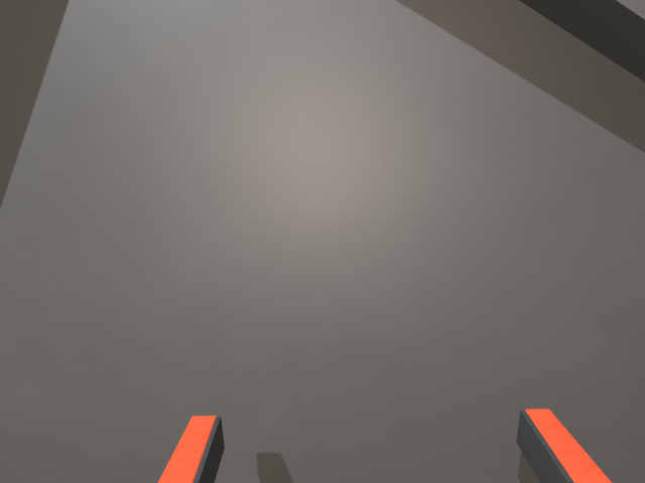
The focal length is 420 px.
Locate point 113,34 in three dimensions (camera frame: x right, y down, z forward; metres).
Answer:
(-0.052, -0.052, 0.106)

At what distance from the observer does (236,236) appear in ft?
0.398

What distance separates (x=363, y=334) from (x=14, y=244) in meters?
0.105

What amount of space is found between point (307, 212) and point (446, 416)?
3.29 inches

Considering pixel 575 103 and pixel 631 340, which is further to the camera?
pixel 631 340

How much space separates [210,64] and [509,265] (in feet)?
0.334

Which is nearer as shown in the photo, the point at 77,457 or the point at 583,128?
the point at 583,128

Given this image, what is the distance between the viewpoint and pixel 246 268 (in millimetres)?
124

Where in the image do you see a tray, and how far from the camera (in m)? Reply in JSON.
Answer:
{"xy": [320, 235], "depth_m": 0.122}

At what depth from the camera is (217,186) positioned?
117 millimetres

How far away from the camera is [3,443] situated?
0.451 feet

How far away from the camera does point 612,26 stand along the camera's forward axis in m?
0.097

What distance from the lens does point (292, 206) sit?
120mm

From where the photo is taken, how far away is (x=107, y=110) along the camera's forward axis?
0.363 ft

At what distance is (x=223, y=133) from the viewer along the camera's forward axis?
0.113 m

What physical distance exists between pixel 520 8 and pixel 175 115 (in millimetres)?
93

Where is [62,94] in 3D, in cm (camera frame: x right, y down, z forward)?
(-6.7, -3.8, 10.9)
